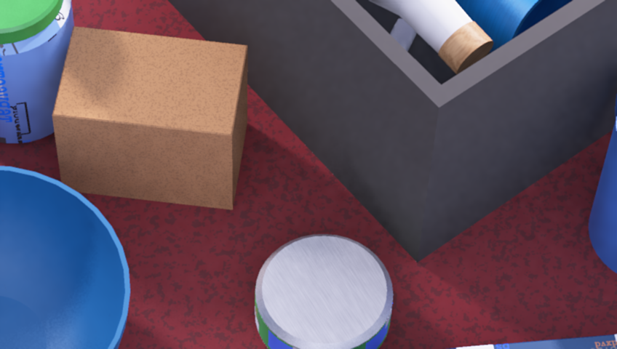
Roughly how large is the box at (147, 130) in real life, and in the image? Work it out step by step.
Actual size ≈ 10.8 cm
Edges: (140, 198), (159, 36)
Size in pixels = sqrt((159 - 140)^2 + (198 - 36)^2) = 163 px
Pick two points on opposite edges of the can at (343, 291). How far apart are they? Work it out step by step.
Actual size ≈ 8.4 cm
Edges: (255, 291), (392, 291)
Size in pixels = 392 - 255 = 137 px
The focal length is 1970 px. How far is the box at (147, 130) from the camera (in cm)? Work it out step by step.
Distance = focal length * actual size / size in pixels = 1970 * 10.8 / 163 = 130.5 cm
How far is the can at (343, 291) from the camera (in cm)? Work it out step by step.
Distance = focal length * actual size / size in pixels = 1970 * 8.4 / 137 = 120.8 cm
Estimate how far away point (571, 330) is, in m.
1.241
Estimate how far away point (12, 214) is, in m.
1.236
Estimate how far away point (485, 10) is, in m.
1.247
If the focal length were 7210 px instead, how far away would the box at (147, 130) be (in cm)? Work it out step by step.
Distance = focal length * actual size / size in pixels = 7210 * 10.8 / 163 = 477.7 cm
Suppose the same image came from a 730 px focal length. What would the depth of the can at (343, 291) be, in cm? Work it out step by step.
Distance = focal length * actual size / size in pixels = 730 * 8.4 / 137 = 44.8 cm
